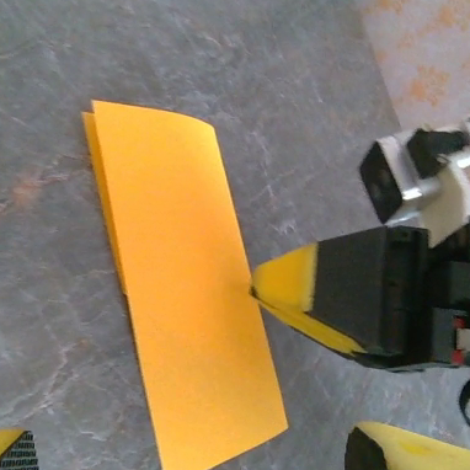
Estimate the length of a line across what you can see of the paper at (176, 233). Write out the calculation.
Real span ~ 19.7 cm
Endpoints: (148, 109), (227, 459)
Span in pixels = sqrt((227 - 148)**2 + (459 - 109)**2) = 359 px
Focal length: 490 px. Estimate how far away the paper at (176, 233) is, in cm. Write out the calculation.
Distance = focal length * real span / span in pixels = 490 * 19.7 / 359 = 26.9 cm
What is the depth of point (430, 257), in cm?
23.2
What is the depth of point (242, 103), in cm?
36.4
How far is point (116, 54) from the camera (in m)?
0.280
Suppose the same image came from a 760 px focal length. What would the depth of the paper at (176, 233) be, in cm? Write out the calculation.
Distance = focal length * real span / span in pixels = 760 * 19.7 / 359 = 41.7 cm
